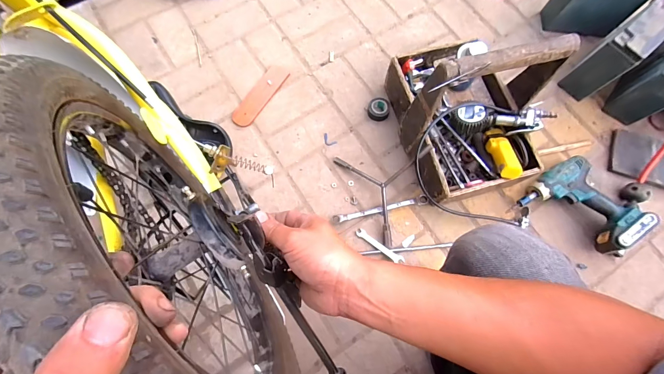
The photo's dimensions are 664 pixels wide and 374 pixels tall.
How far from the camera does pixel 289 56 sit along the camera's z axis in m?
0.809

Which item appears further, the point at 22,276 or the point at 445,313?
the point at 445,313

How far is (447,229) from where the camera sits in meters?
0.686

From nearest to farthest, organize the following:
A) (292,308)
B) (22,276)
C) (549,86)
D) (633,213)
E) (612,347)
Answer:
(22,276) < (612,347) < (292,308) < (633,213) < (549,86)

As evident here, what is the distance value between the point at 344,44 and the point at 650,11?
659 mm

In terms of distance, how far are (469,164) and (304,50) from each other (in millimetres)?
511

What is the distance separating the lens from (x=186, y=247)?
301 millimetres

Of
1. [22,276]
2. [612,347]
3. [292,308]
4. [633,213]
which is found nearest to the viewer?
[22,276]

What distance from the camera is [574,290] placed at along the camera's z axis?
0.236m

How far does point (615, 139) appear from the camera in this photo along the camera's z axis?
0.725 m

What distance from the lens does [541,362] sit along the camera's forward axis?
8.66 inches

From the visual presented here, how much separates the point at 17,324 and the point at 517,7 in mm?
1115

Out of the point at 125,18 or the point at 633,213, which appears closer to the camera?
the point at 633,213

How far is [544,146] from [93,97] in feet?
2.835

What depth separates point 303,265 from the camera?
26.0 cm

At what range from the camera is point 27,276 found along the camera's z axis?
11.8 cm

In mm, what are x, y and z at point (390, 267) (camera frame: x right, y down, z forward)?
(50, 69, 261)

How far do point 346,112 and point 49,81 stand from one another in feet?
2.028

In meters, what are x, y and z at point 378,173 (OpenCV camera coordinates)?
(0.110, -0.031, 0.721)

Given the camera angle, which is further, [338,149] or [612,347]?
[338,149]

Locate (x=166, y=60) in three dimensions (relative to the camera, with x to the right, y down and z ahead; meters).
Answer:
(-0.436, -0.334, 0.805)

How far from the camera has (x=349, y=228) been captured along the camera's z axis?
0.685 m

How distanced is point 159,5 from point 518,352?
108.5 cm
